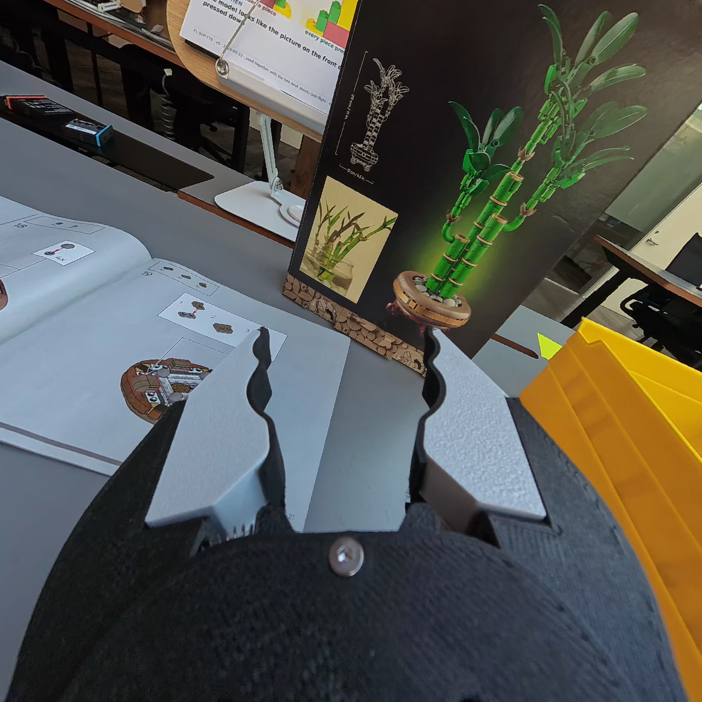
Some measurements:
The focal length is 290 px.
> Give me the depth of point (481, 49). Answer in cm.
Somewhere near 16.4 centimeters.
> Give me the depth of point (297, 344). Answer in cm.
Somewhere near 25.8 centimeters.
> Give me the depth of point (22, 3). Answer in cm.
Somewhere near 132.0 centimeters.
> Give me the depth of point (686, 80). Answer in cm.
Somewhere near 14.6 centimeters.
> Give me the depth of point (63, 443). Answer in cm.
Somewhere near 14.7 centimeters.
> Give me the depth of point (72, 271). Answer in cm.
Somewhere near 20.7 centimeters.
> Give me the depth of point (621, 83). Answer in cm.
Depth: 15.3 centimeters.
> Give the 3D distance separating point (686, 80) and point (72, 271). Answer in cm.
Close to 37.5 centimeters.
